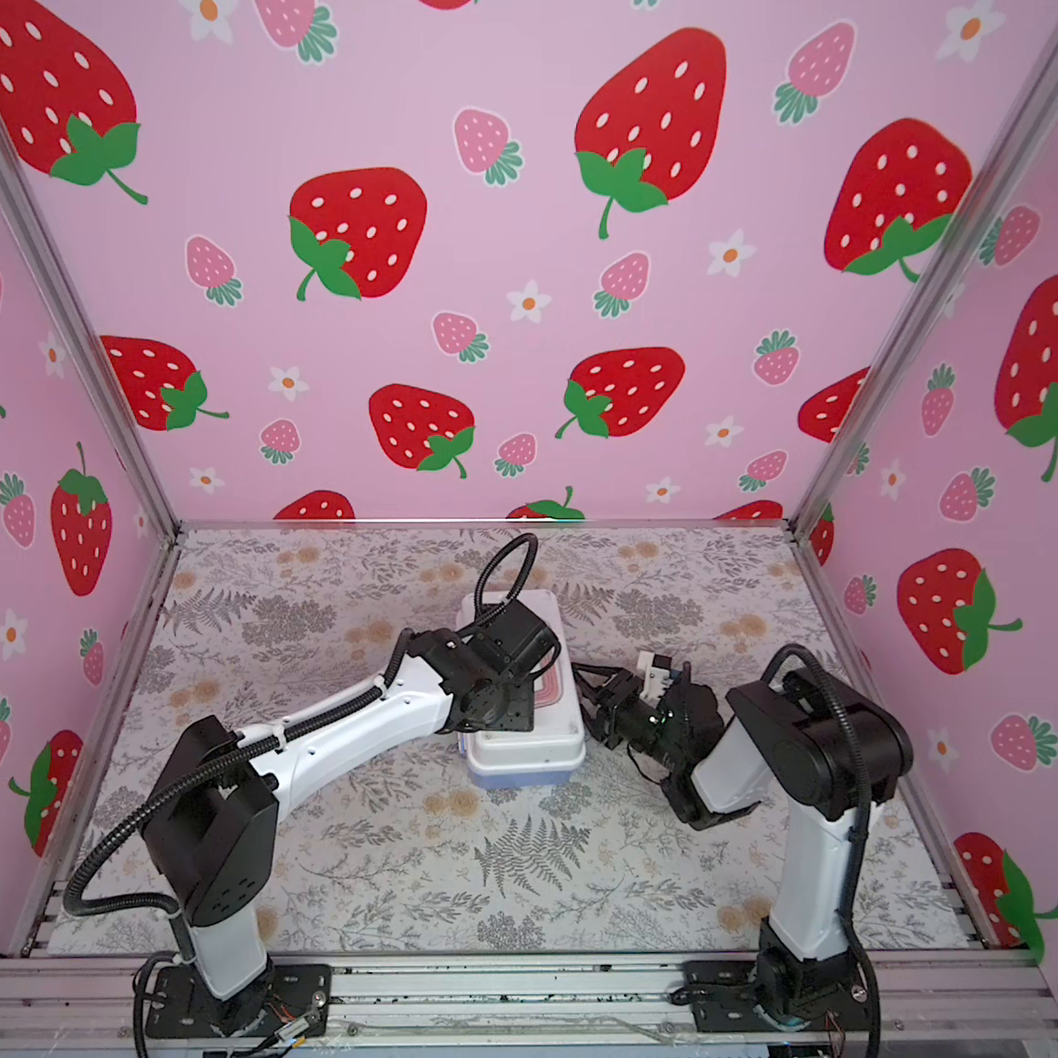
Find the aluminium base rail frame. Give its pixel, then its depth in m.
(607, 991), 0.772 m
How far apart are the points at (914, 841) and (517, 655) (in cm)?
63.9
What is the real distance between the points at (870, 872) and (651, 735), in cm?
32.9
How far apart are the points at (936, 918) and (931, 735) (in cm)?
25.2
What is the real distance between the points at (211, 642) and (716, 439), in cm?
91.4
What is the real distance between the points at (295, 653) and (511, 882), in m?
0.48
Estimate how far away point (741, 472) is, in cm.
119.8
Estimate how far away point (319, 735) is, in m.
0.50
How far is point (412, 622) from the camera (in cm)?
110.2
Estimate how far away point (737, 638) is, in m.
1.08
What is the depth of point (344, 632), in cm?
109.6
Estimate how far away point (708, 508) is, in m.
1.27
